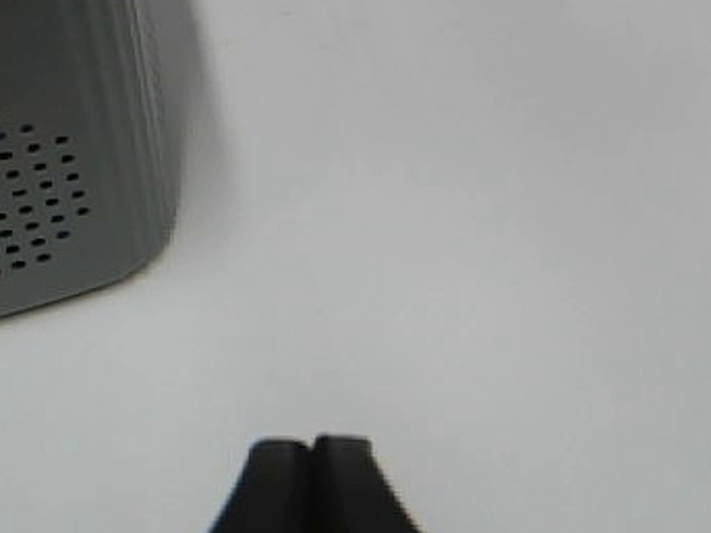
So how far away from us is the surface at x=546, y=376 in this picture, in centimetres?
Approximately 40.9 centimetres.

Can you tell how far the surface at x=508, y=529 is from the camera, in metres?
That's 0.370 metres.

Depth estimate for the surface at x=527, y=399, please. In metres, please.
0.403 metres.

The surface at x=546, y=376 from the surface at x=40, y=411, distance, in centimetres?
They're about 20.0 centimetres apart.

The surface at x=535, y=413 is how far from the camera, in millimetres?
Roughly 399 millimetres from the viewpoint.

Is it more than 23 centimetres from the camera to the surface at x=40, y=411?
yes

